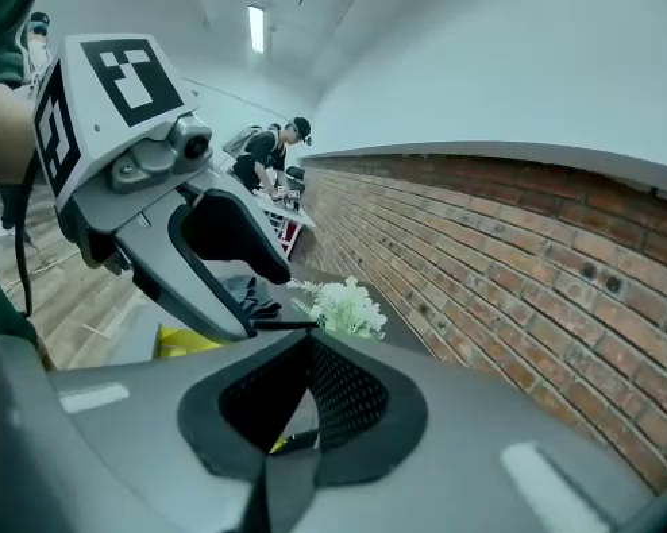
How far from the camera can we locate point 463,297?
0.622m

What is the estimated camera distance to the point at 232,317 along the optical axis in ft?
0.361

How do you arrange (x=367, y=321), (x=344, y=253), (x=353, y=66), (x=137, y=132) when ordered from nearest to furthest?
(x=137, y=132)
(x=367, y=321)
(x=344, y=253)
(x=353, y=66)

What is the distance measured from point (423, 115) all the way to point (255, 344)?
106.6cm

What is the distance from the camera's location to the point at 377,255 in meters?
1.074

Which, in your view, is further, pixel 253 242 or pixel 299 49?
pixel 299 49

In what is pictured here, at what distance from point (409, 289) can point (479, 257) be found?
0.308 meters

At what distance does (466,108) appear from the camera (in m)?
0.537

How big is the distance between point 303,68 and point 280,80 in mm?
543

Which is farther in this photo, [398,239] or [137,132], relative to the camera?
[398,239]

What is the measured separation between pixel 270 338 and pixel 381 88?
1.760m

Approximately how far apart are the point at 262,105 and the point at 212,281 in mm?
4538

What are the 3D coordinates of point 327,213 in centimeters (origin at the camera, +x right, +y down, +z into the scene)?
(-5.3, -48.9, 186.3)

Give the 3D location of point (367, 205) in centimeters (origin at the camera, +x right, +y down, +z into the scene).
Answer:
(22.6, -38.5, 127.2)

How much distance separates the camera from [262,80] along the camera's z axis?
9.432 ft

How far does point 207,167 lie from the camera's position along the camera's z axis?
12.7 centimetres

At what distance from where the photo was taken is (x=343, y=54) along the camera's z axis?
82.55 inches

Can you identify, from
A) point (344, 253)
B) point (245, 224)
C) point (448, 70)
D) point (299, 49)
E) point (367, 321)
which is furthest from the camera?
point (299, 49)

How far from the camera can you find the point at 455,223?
2.290ft

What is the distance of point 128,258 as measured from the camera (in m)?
0.076

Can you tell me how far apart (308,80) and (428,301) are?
185.05 inches

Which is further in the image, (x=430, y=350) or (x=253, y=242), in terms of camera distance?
(x=430, y=350)

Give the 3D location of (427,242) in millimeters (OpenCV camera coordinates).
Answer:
(385, -91, 806)
